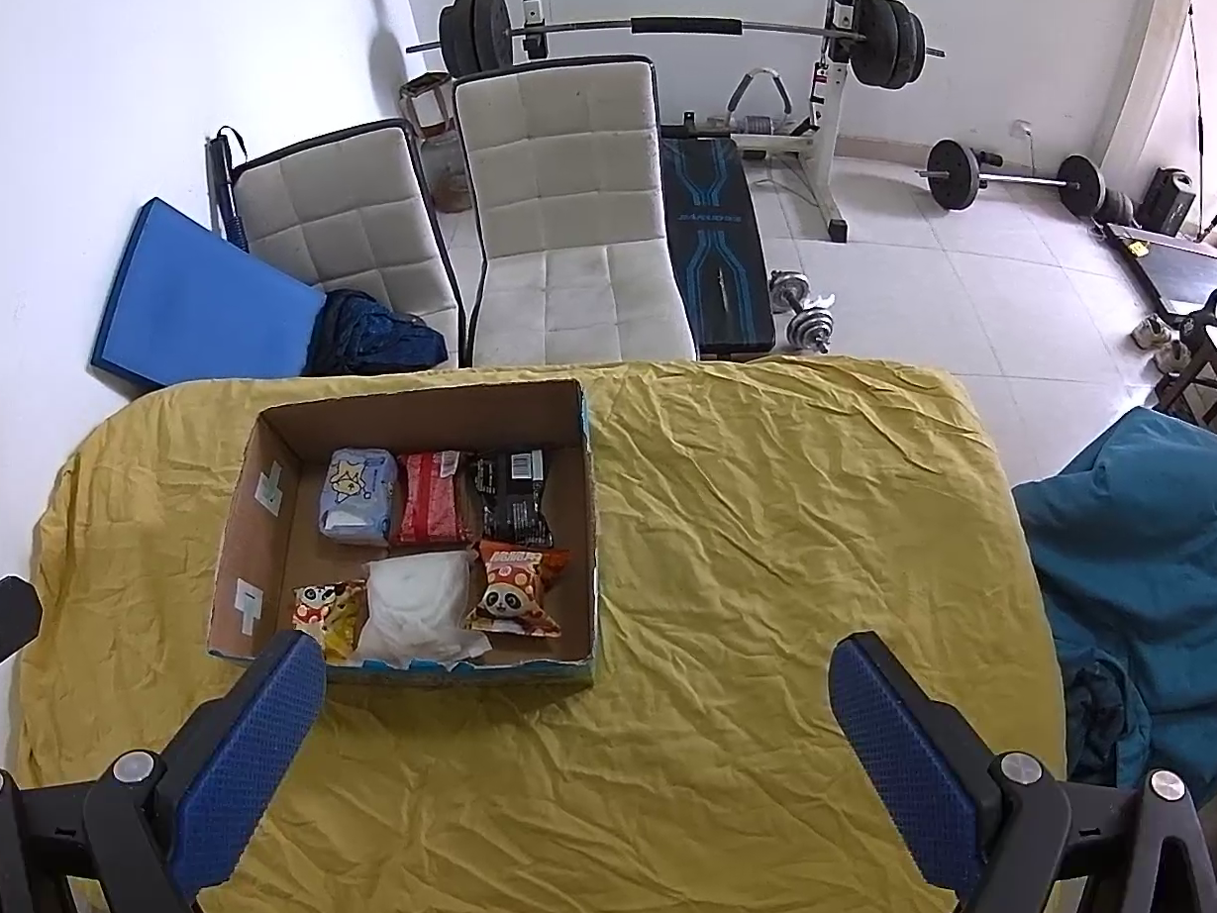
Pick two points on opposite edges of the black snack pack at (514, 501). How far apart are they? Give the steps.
True size ≈ 5.5 cm
Endpoints: (481, 505), (541, 498)
Size in pixels = √((541 − 481)² + (505 − 498)²) = 60 px
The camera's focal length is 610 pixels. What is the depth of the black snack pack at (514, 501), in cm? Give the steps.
Distance = focal length × true size / size in pixels = 610 × 5.5 / 60 = 55.9 cm
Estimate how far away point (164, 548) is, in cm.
59.1
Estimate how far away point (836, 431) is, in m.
0.581
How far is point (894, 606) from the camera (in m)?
0.482
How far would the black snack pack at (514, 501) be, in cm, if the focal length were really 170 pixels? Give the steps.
Distance = focal length × true size / size in pixels = 170 × 5.5 / 60 = 15.6 cm
